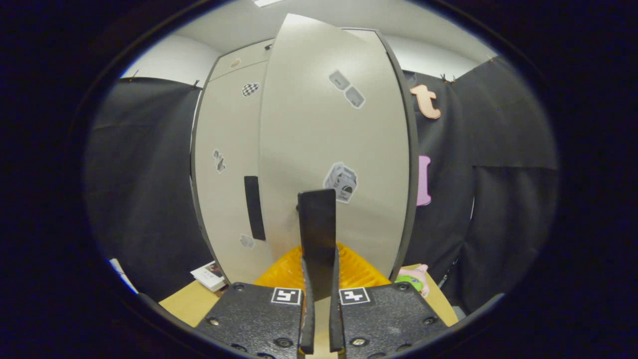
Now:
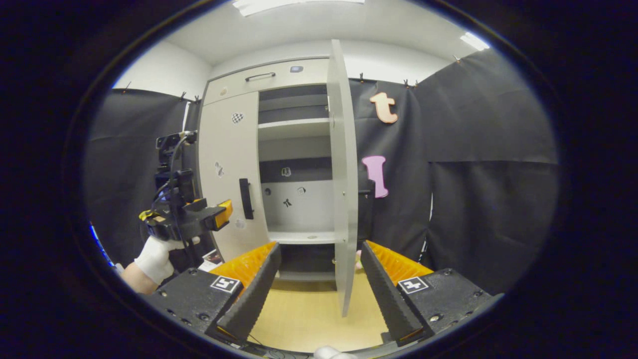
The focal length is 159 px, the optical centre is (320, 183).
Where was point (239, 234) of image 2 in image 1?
[246, 253]
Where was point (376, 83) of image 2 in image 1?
[414, 74]
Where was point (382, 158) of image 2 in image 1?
[426, 159]
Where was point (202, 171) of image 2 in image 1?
[197, 164]
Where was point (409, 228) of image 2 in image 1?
[446, 241]
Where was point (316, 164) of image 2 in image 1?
hidden
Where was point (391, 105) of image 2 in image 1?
[432, 100]
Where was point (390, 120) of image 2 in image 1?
[433, 115]
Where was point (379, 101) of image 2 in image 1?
[420, 94]
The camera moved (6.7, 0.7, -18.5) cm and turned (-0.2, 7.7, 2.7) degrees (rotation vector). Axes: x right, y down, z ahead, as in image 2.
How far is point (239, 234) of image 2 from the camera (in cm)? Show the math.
In image 1: (246, 253)
Lens distortion: too large to triangulate
Depth by eye ≈ 50.7 cm
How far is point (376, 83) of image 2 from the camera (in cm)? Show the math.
In image 1: (414, 74)
Lens distortion: too large to triangulate
Depth by eye ≈ 96.0 cm
